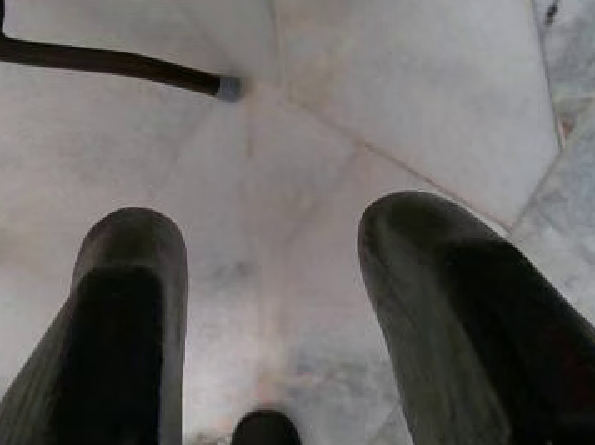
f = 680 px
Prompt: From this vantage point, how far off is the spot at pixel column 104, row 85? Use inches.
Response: About 27.1 in.

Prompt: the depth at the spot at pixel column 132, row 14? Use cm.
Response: About 70.2 cm.

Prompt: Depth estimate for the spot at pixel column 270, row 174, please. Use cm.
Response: About 68.2 cm.

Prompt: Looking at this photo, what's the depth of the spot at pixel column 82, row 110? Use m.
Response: About 0.685 m.

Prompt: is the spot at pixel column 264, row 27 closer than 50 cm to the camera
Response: No.

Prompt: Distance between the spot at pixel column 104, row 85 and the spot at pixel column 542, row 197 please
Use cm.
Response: About 45.5 cm.

